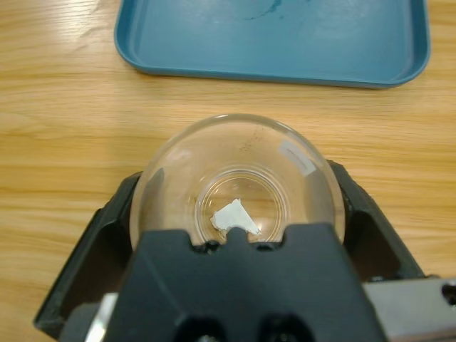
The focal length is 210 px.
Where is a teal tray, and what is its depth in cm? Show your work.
Pixel: (274, 39)
Edge pixels: (115, 44), (429, 44)
Size in the image = 429 - 115 = 314 px
True size ≈ 23.8 cm
Depth = focal length × true size / size in the image = 210 × 23.8 / 314 = 15.9 cm
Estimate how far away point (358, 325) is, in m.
0.038
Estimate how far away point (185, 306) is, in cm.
4.2
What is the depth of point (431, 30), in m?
0.162
